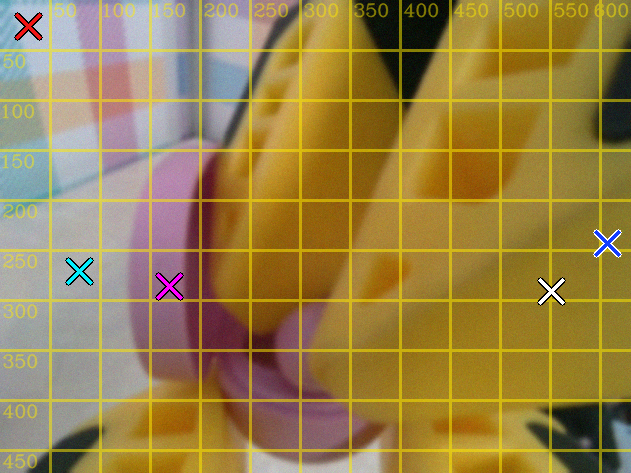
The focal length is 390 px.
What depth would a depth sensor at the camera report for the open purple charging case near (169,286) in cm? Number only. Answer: 5.2
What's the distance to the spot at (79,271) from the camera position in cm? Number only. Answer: 47.9
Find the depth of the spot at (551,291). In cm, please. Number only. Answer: 3.1
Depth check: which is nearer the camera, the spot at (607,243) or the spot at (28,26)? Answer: spot at (607,243)
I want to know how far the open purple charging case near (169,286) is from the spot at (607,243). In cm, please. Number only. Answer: 4.7
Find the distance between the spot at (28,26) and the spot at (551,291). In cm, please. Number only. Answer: 69.5
